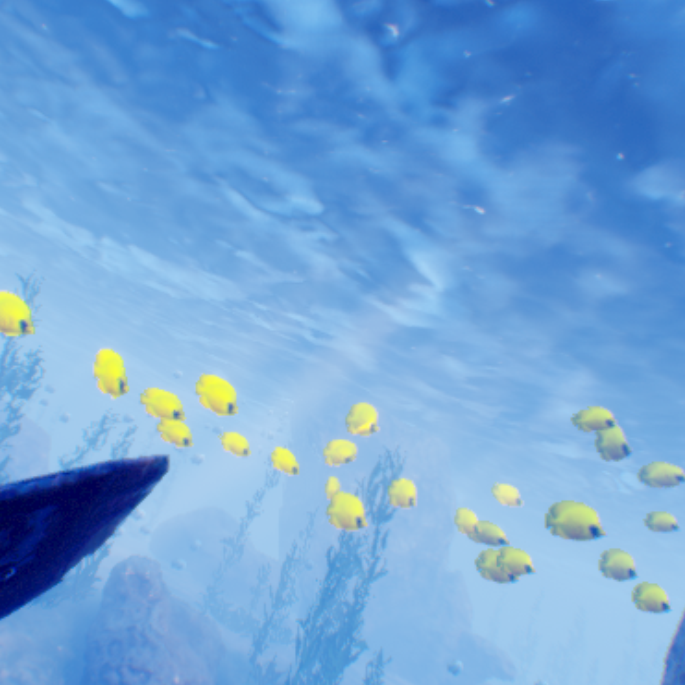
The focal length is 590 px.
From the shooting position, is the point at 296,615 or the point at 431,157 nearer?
the point at 431,157

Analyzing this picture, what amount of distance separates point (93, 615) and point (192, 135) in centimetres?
1379

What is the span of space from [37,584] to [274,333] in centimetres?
2508

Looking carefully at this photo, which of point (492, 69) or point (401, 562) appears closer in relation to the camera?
point (492, 69)

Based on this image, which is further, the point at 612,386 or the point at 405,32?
the point at 612,386

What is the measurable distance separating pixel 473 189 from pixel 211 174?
308 inches

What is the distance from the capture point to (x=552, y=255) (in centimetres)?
1527

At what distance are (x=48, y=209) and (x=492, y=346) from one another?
756 inches

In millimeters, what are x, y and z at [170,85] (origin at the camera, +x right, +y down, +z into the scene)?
(-4211, -6205, 14290)

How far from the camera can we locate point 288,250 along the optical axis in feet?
66.3

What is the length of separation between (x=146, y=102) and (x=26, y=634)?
1347 centimetres

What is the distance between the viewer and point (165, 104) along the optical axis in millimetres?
15046

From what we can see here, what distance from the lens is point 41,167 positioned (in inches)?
833

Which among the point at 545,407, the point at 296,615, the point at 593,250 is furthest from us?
the point at 296,615

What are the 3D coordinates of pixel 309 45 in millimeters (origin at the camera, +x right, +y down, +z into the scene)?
(-694, -5754, 11701)

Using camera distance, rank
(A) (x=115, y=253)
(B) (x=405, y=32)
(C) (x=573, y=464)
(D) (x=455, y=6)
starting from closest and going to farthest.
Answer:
(D) (x=455, y=6), (B) (x=405, y=32), (A) (x=115, y=253), (C) (x=573, y=464)

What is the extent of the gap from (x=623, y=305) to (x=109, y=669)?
15.4 m

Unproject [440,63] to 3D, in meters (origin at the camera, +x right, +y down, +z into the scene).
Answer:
(1.72, -5.02, 11.09)

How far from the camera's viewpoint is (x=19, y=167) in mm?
21853

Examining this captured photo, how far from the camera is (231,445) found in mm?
8786

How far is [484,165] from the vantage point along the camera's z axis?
43.0 feet

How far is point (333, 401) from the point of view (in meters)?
34.4

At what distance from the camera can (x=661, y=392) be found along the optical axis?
65.8 ft
